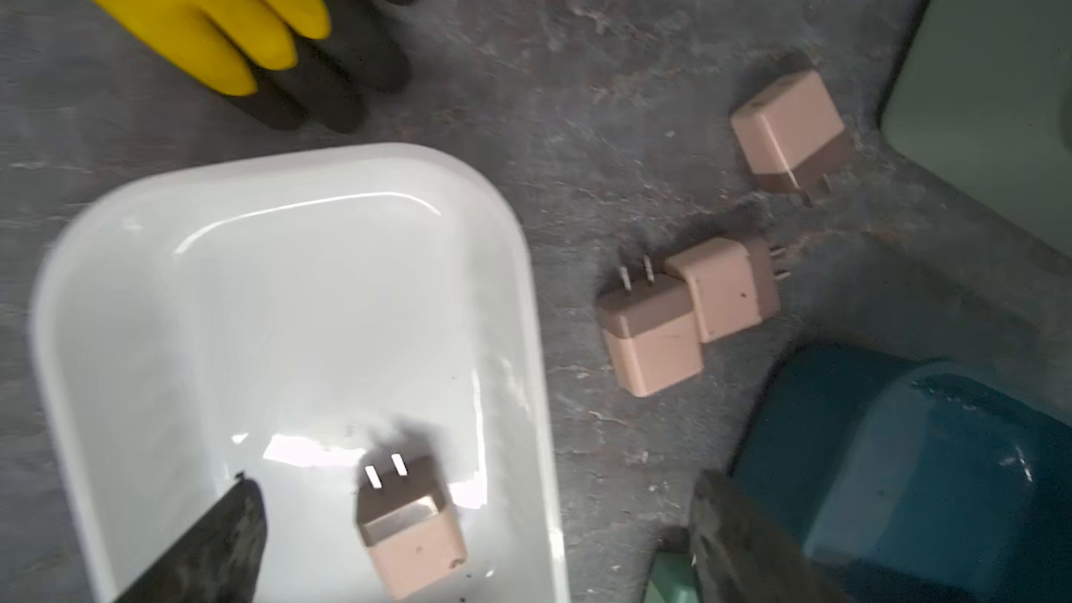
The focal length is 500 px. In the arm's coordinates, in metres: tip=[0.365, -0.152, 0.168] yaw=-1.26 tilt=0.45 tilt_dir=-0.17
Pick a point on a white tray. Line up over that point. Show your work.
White tray: at (286, 312)
Spot straight below the gripper: (401, 327)
Gap right in the picture ≈ -0.053 m
Gap up in the picture ≈ 0.010 m
Picture right, in the arm's axes = (cos(yaw), sin(yaw)) = (cos(-1.26), sin(-1.26)) = (0.306, -0.952)
Picture up, in the arm's axes = (-sin(yaw), cos(yaw)) = (0.952, 0.306)
Move = gap right * picture right + gap up * picture up = -0.053 * (0.306, -0.952) + 0.010 * (0.952, 0.306) = (-0.007, 0.054) m
New position = tip + move = (0.365, -0.152) + (-0.007, 0.054) = (0.358, -0.098) m
Distance to move = sqrt((-0.007)^2 + 0.054^2) = 0.054 m
Lined up already (within 0.02 m)? 0.054 >= 0.02, so no
